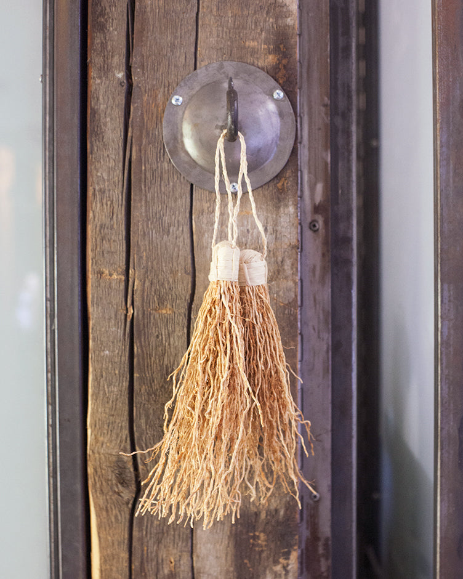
The picture puts the round metal wall plate at (210,120) at a depth of 40.7 centimetres.
As far as I can tell, the cream colored wrapping at (225,262) is 35.2 centimetres from the camera.
In camera coordinates, the beige fiber bundle at (229,390) has a depth of 35.7 centimetres.
The segment joining the beige fiber bundle at (229,390) and the cream colored wrapping at (225,262) has a length of 10.9 centimetres.
The camera sees the dark iron hook at (231,112) at a depth of 35.4 centimetres.
From the lens, the twine loop at (229,193) is about 36.9 centimetres away.
